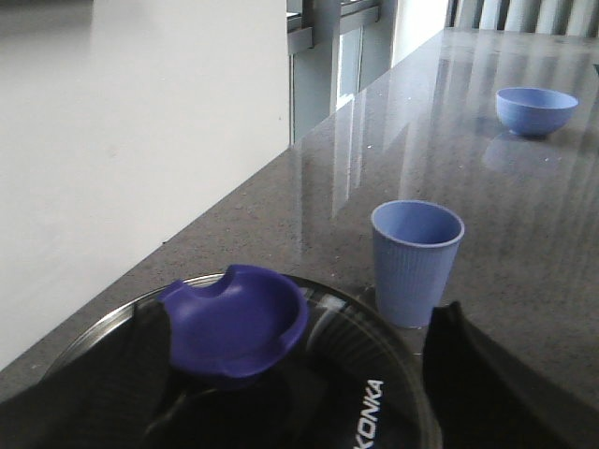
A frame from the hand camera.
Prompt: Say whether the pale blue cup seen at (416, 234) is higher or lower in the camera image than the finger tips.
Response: higher

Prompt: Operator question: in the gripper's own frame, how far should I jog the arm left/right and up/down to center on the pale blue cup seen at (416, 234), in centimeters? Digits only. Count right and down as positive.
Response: 12.0, 11.4

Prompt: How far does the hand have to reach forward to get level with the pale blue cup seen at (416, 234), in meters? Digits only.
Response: 0.318

